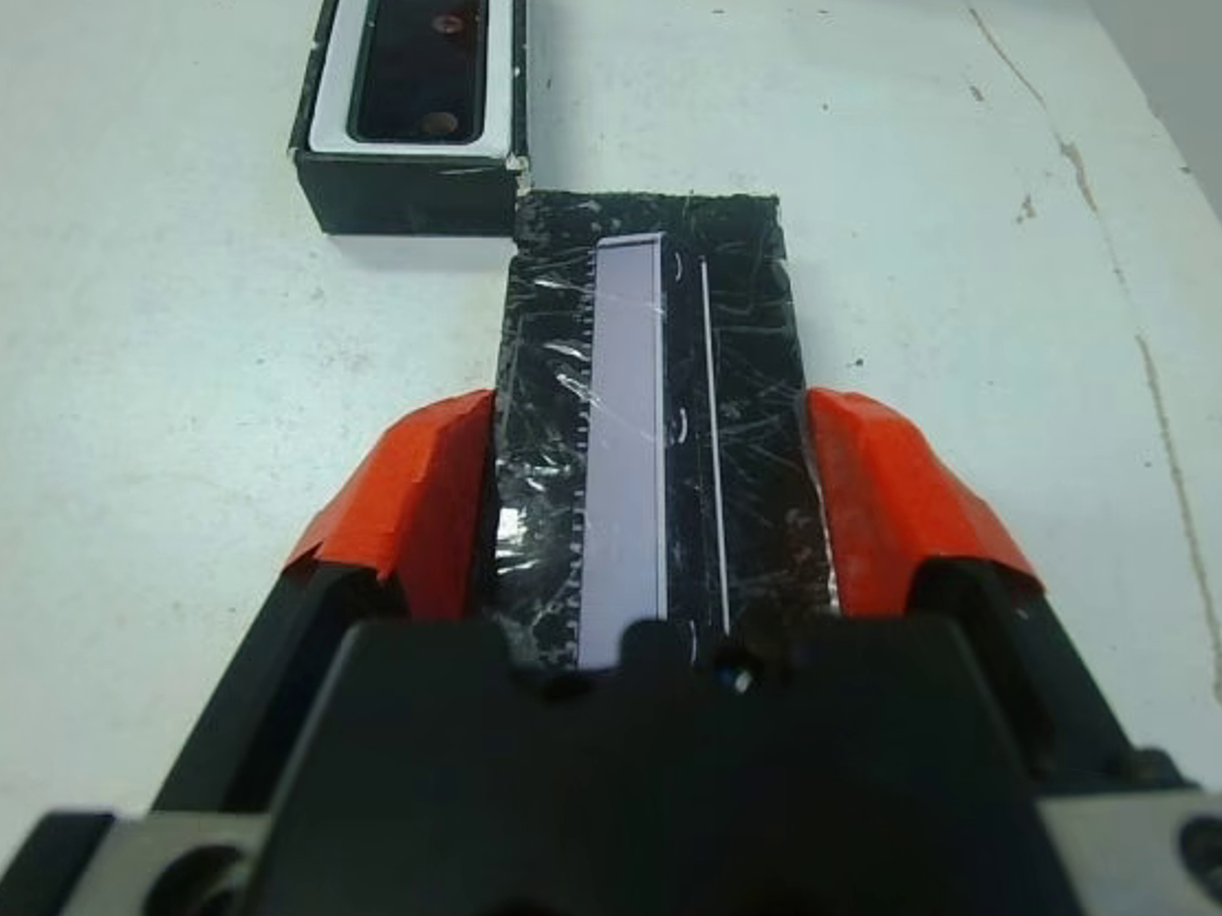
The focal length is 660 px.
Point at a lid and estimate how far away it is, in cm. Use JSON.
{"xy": [648, 452], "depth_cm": 11.2}
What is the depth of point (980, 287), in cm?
16.5
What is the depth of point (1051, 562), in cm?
13.5
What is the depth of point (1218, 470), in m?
0.148
